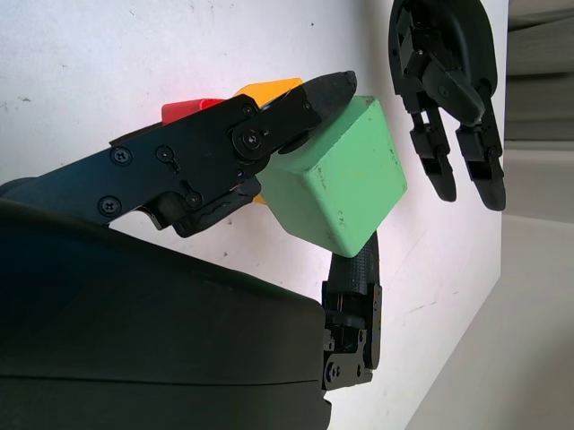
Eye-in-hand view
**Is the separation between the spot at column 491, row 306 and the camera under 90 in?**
Yes

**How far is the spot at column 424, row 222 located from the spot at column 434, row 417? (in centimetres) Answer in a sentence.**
Going straight from the spot at column 424, row 222 to the spot at column 434, row 417 covers 50.5 cm.

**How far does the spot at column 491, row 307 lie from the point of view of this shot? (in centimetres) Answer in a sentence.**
Measured from the camera, the spot at column 491, row 307 is 101.0 cm away.

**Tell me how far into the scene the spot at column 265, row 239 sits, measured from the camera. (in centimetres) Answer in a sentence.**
In this image, the depth of the spot at column 265, row 239 is roughly 31.4 cm.

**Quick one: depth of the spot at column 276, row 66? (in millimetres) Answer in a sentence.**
Relative to the camera, the spot at column 276, row 66 sits at a depth of 284 mm.

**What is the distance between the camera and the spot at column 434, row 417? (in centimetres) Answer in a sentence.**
The z-distance from the camera to the spot at column 434, row 417 is 76.3 cm.

